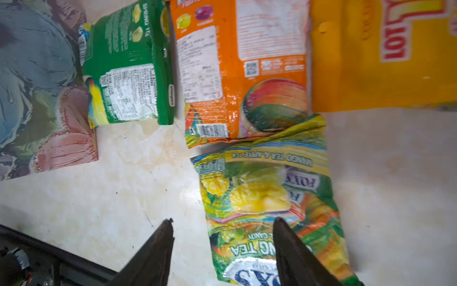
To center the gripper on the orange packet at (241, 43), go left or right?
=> Right
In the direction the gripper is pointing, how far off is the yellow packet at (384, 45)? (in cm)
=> Roughly 4.7 cm
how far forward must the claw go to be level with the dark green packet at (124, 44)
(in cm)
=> Roughly 14.2 cm
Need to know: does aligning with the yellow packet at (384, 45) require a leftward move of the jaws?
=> Nope
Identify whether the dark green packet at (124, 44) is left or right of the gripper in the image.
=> Left
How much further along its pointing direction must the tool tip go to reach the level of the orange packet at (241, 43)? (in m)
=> Roughly 0.092 m
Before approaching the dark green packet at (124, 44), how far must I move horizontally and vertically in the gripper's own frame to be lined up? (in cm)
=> 10.6 cm left, 9.2 cm up
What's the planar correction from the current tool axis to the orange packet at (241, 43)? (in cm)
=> 1.9 cm right, 9.2 cm up
